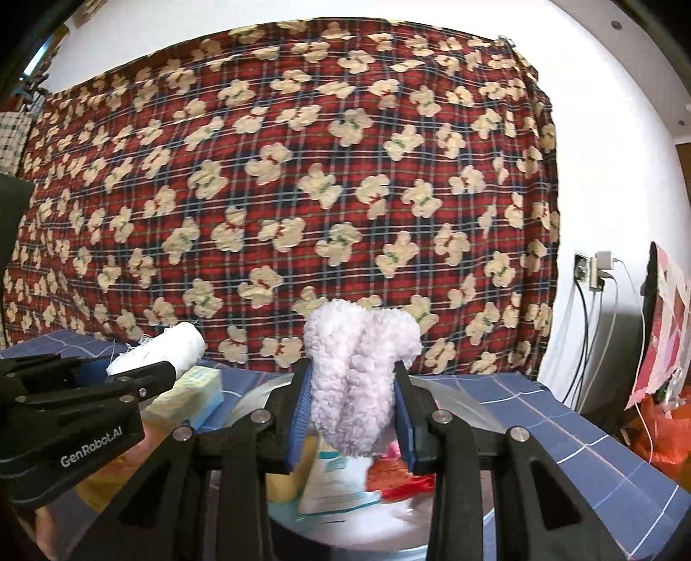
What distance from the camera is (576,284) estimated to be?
1.687 ft

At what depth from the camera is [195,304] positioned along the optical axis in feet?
1.38

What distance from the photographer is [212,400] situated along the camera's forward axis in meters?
0.29

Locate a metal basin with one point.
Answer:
(458,401)

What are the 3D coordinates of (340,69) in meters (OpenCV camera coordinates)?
(-0.016, -0.469, 0.397)

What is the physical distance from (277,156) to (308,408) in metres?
0.41

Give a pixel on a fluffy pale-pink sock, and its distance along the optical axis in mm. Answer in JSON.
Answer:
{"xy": [361, 380], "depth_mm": 101}

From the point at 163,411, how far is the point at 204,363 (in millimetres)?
249

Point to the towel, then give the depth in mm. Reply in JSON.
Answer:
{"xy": [164, 350], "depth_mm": 143}

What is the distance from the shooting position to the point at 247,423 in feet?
0.24

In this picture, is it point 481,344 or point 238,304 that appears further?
point 481,344

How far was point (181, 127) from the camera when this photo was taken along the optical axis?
371mm

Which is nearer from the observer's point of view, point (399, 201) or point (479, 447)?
point (479, 447)

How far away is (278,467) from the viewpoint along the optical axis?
0.06 metres

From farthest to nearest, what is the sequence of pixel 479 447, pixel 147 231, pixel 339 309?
pixel 147 231 → pixel 339 309 → pixel 479 447

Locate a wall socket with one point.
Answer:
[596,268]

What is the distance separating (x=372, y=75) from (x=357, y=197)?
10.83 inches

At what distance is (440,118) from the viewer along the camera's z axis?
16.73 inches

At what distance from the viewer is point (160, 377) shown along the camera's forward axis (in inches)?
4.82

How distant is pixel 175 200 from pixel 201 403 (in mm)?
346

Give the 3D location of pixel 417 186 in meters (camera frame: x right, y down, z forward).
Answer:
(0.127, -0.203, 0.446)
